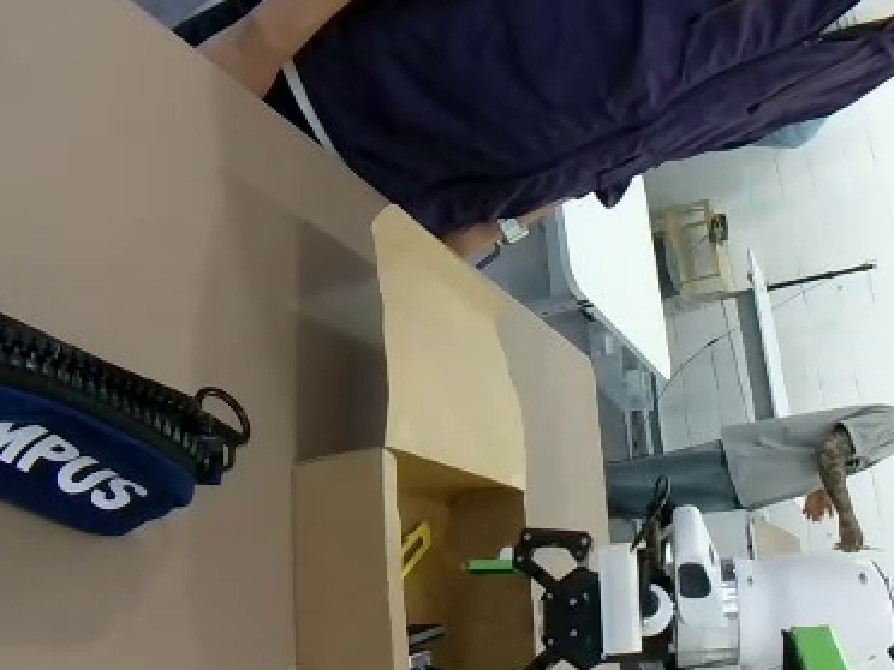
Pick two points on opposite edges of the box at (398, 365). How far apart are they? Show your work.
Real size: about 35.6 cm
Endpoints: (389, 212), (415, 622)
Size in pixels = sqrt((415 - 389)^2 + (622 - 212)^2) = 411 px
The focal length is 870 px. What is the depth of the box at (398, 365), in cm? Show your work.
Depth = focal length * real size / size in pixels = 870 * 35.6 / 411 = 75.4 cm
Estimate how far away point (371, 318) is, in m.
0.772
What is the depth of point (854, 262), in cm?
424.7
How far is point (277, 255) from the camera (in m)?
0.660
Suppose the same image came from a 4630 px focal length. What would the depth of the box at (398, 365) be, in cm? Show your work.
Depth = focal length * real size / size in pixels = 4630 * 35.6 / 411 = 401.0 cm
